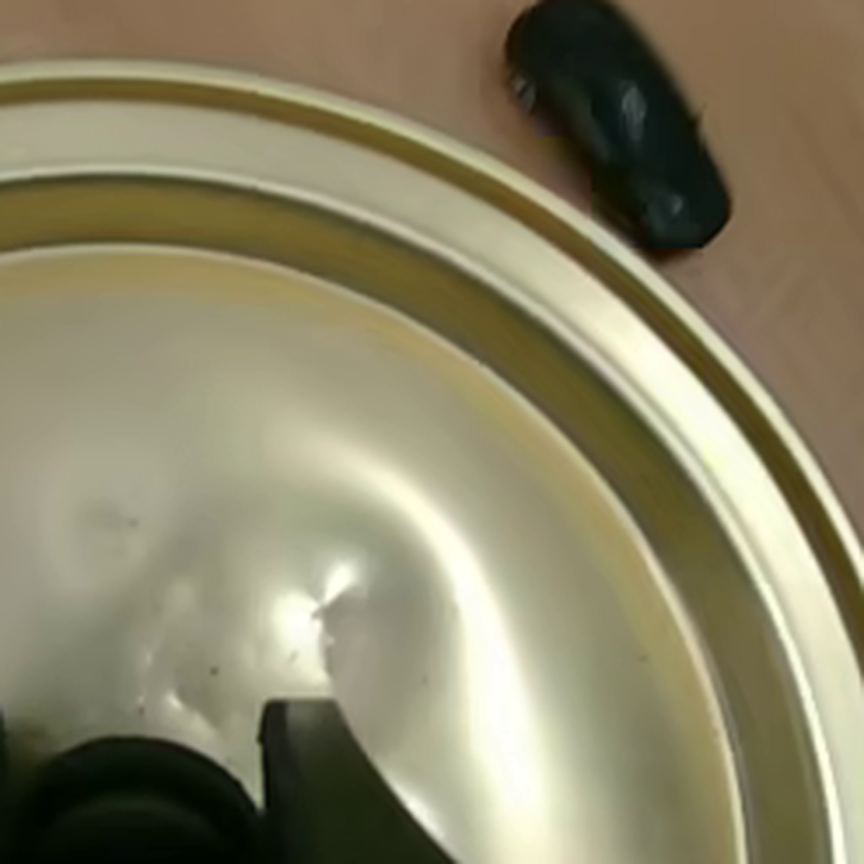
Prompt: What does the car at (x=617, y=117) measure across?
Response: 2.8 cm

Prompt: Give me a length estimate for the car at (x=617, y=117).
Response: 6.7 cm

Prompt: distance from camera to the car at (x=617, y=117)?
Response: 30.5 cm

